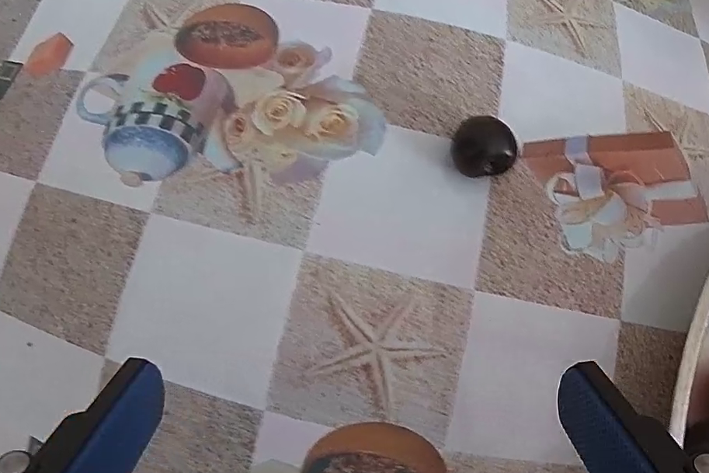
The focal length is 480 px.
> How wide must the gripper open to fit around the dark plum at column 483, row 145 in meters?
0.027 m
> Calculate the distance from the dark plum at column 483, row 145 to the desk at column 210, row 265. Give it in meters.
0.114 m
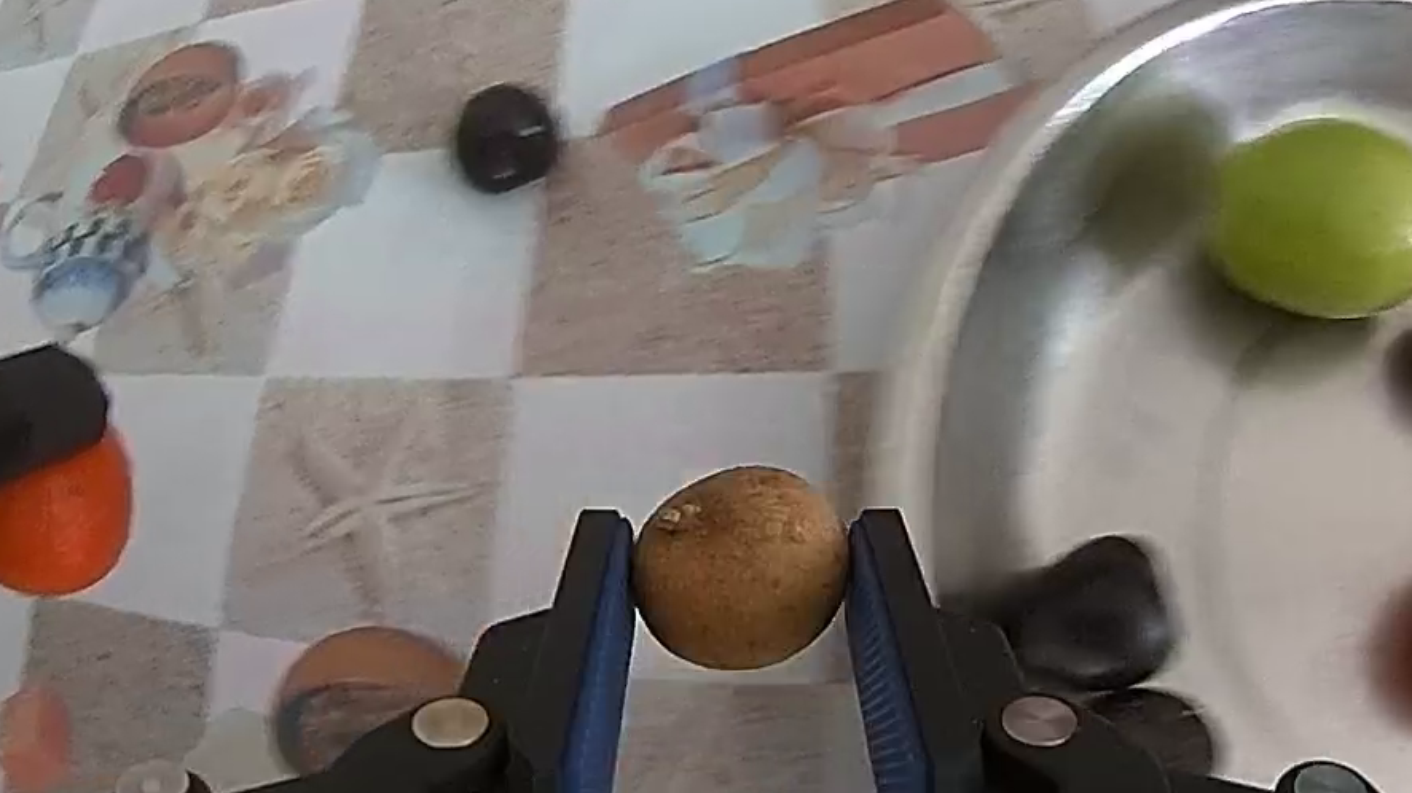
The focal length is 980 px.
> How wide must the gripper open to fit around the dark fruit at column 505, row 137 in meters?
0.026 m
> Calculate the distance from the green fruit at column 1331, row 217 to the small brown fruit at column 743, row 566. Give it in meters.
0.129 m
